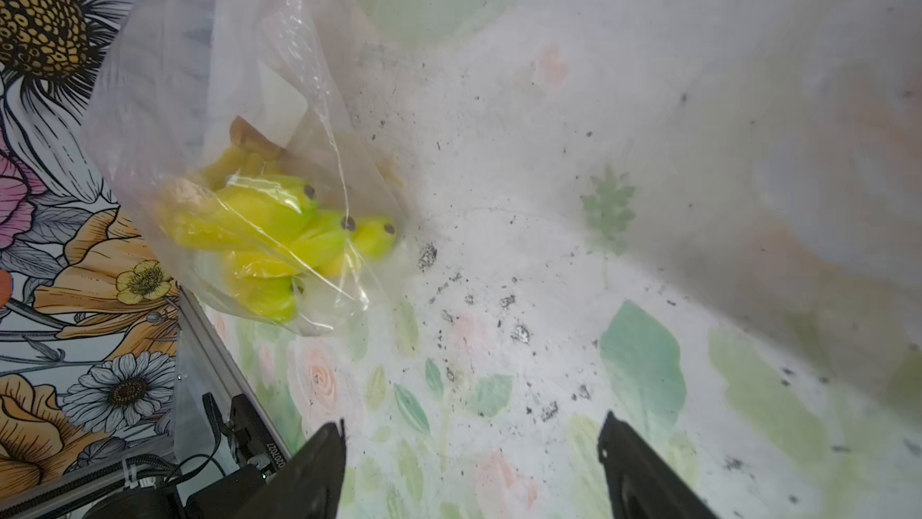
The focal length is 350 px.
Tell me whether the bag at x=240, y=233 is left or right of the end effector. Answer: left
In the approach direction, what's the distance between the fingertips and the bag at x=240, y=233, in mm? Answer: 106 millimeters
